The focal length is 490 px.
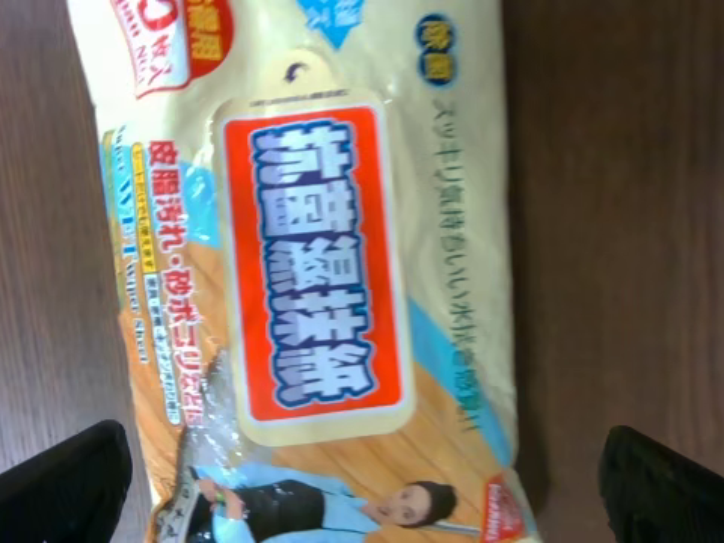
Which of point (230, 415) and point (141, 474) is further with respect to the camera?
point (141, 474)

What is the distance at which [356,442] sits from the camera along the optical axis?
13.9 cm

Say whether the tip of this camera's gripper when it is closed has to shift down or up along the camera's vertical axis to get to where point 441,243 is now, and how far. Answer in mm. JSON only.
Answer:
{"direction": "up", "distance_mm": 43}

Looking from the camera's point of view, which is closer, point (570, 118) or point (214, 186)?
point (214, 186)

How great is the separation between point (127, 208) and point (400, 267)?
0.264 ft

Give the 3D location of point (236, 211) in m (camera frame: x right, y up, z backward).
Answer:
(-0.035, 0.017, -0.136)

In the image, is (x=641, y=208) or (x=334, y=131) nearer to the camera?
(x=334, y=131)

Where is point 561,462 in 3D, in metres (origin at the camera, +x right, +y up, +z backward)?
(0.075, -0.072, -0.183)

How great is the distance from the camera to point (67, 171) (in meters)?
0.165

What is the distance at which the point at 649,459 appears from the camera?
0.261 feet

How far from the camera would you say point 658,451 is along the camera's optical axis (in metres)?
0.079

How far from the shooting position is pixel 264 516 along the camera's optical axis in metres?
0.140

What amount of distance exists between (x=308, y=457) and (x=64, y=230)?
113mm

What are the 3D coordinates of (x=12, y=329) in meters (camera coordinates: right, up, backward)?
(-0.122, -0.020, -0.171)

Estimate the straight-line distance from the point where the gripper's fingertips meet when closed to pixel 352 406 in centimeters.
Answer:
4.3

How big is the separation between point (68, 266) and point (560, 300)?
0.173 m

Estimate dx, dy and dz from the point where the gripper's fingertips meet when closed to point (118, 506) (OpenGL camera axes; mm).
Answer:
(-46, -10, 3)

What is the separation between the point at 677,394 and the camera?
18.1 cm

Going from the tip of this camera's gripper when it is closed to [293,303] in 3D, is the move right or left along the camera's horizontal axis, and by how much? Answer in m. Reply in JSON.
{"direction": "left", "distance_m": 0.019}

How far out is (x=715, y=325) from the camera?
178mm

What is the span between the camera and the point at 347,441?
5.45 inches

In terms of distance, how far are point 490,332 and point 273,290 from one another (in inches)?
2.55

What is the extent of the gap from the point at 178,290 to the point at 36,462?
68mm

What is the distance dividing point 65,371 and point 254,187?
0.102 m

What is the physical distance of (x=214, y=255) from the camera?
136 mm
